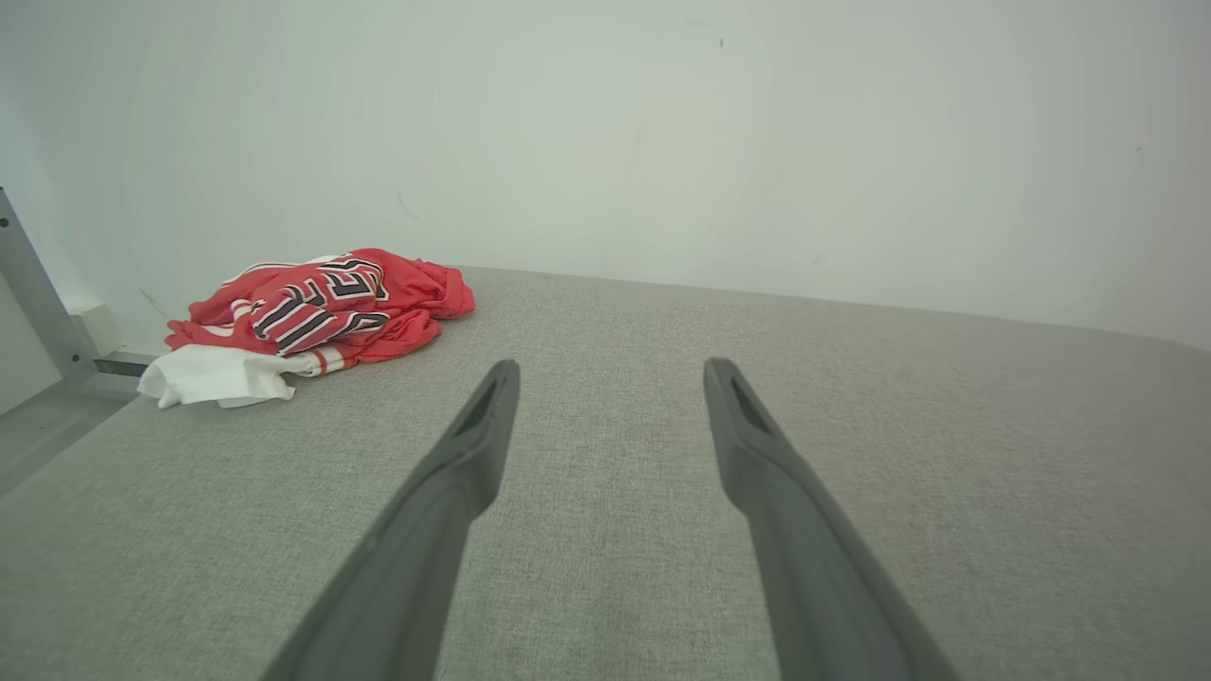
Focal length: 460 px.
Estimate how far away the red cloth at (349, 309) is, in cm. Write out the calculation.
Actual size ≈ 22.6 cm
Edge pixels: (168, 337), (470, 291)
Apparent size = √((470 − 168)² + (337 − 291)²) = 305 px
Distance = focal length × actual size / apparent size = 460 × 22.6 / 305 = 34.1 cm
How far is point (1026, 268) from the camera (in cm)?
64.1
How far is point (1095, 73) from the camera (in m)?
0.52
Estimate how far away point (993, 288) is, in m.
0.66
